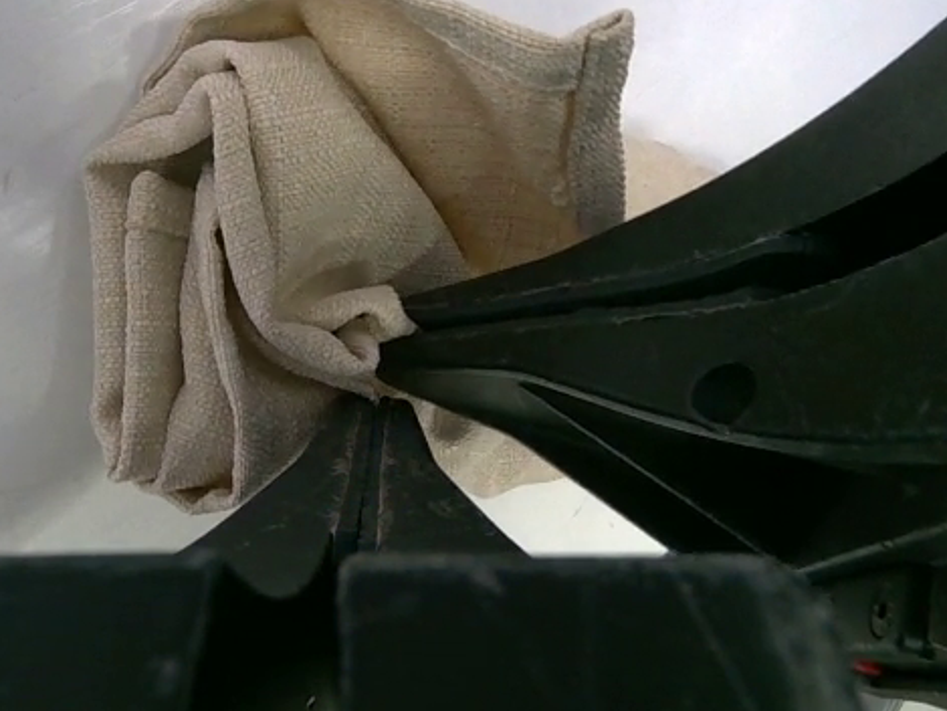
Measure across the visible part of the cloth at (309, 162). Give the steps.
Physical size: about 6.0 cm
Endpoints: (198, 13), (406, 293)
Size in pixels = sqrt((406 - 198)^2 + (293 - 13)^2) = 349 px
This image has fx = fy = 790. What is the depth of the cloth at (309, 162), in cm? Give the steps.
Depth = focal length * physical size / size in pixels = 790 * 6.0 / 349 = 13.6 cm
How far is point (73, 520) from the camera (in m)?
0.154
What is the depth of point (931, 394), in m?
0.065
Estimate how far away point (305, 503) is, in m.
0.091
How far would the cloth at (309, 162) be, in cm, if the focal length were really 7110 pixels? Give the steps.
Depth = focal length * physical size / size in pixels = 7110 * 6.0 / 349 = 122.2 cm
